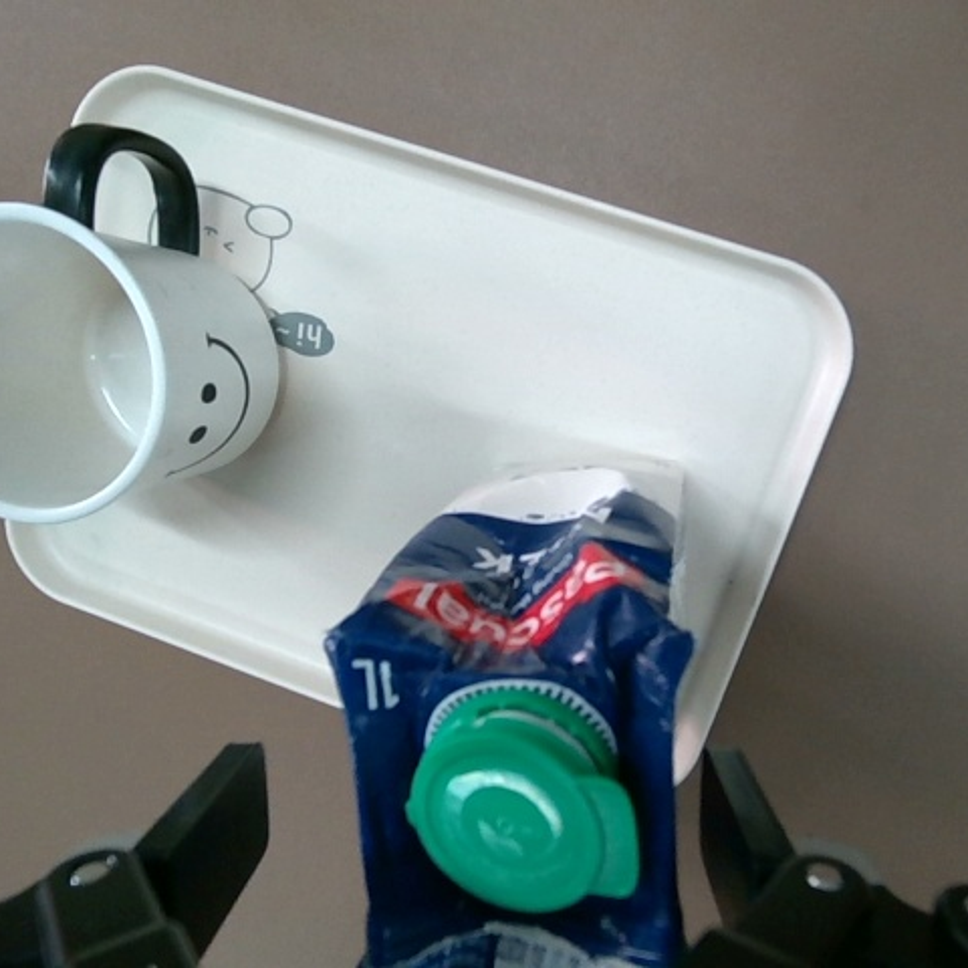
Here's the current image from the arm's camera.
the move from the cup at (79,368) to the green cap at (519,811) in camera left/right, up/down, forward/back? Measure in cm. Right 17.6 cm / down 9.3 cm / back 18.9 cm
If someone dragged the black loop handle to the green cap at (519,811), would that drag bring the object closer to the camera or farther from it? Closer
For the black loop handle to end up at the green cap at (519,811), does it shift right or left? Right
